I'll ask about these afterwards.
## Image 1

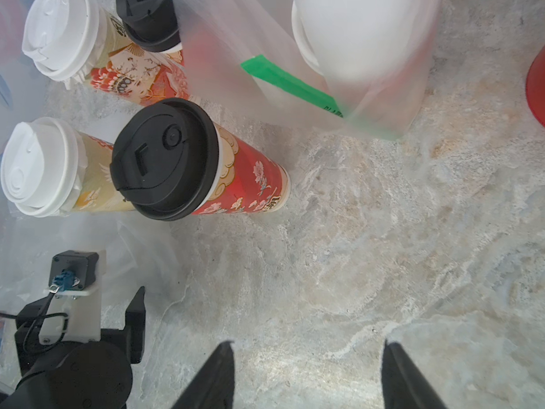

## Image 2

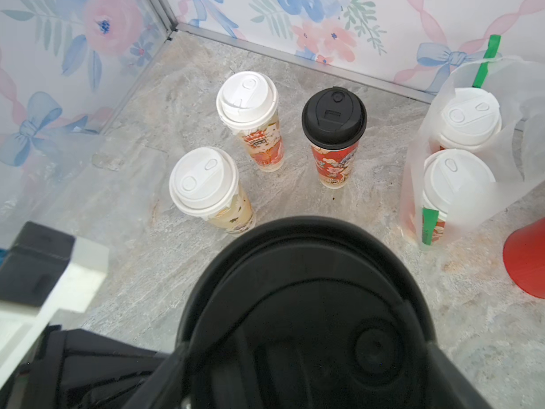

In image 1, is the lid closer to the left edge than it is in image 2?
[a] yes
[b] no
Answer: a
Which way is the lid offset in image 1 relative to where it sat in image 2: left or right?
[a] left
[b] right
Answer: a
